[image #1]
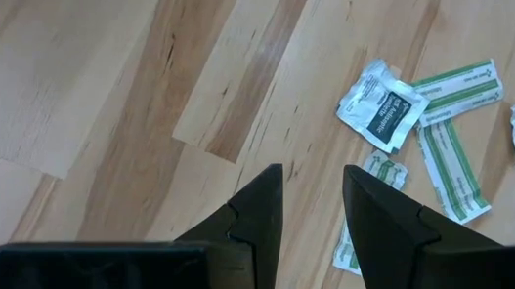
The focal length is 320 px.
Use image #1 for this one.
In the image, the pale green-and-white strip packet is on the right.
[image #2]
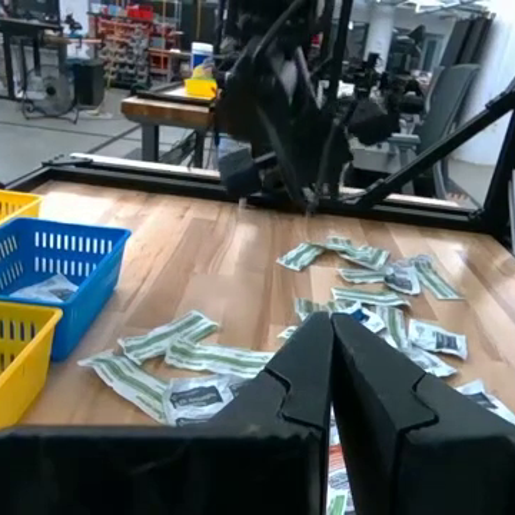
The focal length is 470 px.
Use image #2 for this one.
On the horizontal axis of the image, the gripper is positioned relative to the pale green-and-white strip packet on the right.
